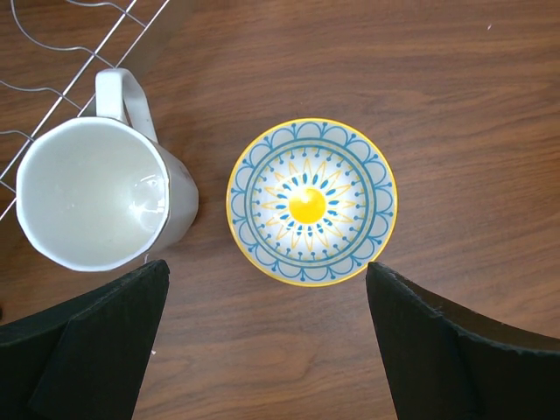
Find the distance between the plate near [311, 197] and the camera.
28.7 cm.
How far does the white mug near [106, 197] sit from the gripper fingertips?
17.0 cm.
Say whether the arm needs to shift left or right to align with the plate.
Right.
